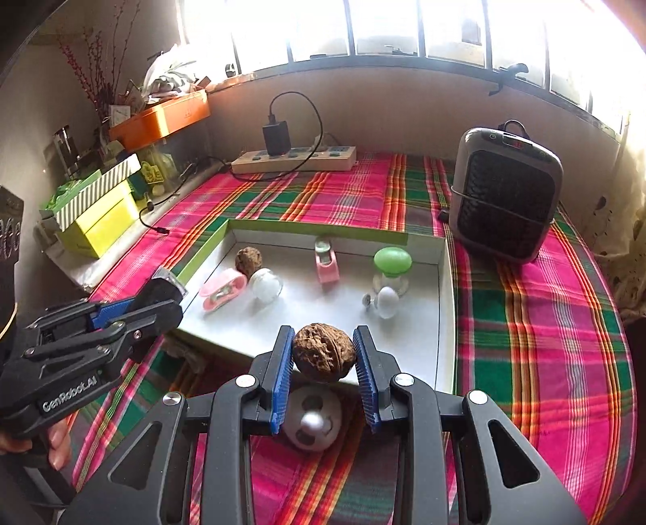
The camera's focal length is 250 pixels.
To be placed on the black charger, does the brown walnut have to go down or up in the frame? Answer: Up.
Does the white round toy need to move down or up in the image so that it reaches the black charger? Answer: Up.
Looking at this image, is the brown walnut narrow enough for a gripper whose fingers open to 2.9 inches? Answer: Yep.
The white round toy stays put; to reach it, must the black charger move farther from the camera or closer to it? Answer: Closer.
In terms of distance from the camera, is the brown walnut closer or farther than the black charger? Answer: Closer.
